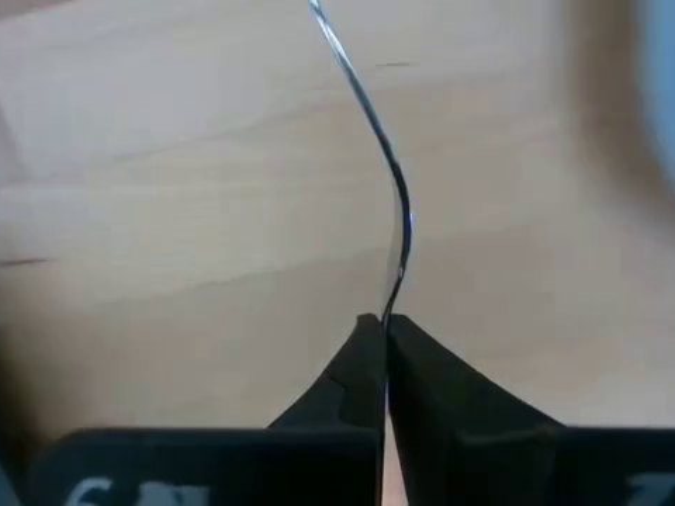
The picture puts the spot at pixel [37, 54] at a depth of 13.4 cm.
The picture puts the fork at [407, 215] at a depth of 14.8 cm.
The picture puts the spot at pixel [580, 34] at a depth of 13.0 cm.
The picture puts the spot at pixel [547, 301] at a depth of 15.6 cm.
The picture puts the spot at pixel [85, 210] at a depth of 14.8 cm.
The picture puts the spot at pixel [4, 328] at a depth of 16.1 cm.
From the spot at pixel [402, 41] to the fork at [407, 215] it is 5.2 cm.
